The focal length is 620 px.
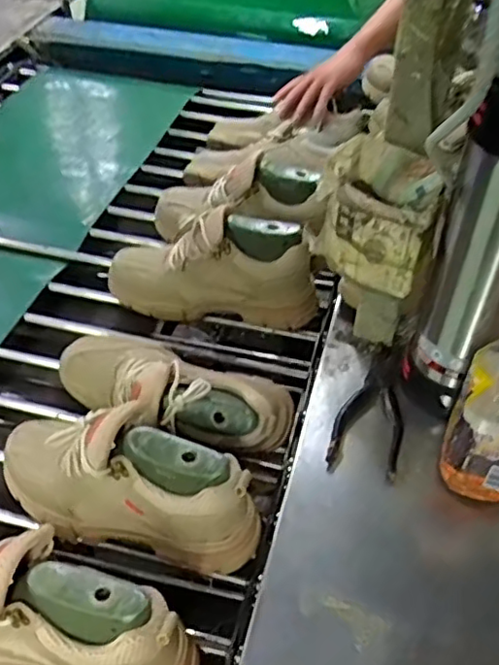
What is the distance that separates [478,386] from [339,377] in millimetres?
232

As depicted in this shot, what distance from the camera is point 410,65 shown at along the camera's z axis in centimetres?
55.9

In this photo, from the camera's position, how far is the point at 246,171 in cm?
90.5

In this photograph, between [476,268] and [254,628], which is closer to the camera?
[254,628]

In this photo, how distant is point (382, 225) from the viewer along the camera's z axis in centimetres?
60.4

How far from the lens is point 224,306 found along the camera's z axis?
2.764ft

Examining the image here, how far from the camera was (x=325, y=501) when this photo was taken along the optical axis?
0.611 metres

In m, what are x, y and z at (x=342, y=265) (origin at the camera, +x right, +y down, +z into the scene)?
(0.098, -0.068, 0.666)

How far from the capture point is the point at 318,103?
1.180 m

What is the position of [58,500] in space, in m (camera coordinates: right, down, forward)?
(-0.189, 0.166, 0.597)

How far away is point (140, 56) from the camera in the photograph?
1610 mm

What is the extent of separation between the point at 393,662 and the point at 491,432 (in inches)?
8.54

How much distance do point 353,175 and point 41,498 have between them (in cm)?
45.4

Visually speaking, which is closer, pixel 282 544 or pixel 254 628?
pixel 254 628

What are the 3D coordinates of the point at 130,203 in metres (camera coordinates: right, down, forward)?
(-0.206, -0.219, 1.123)

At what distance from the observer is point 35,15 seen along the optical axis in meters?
1.722

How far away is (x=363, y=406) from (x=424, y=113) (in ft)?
0.986

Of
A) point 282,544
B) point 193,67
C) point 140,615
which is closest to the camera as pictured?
point 140,615

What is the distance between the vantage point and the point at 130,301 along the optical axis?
2.847 feet

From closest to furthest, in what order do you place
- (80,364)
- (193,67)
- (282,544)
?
(282,544), (80,364), (193,67)

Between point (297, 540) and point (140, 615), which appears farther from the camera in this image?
point (297, 540)

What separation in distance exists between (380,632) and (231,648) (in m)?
0.136

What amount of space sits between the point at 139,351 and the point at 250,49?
1210mm
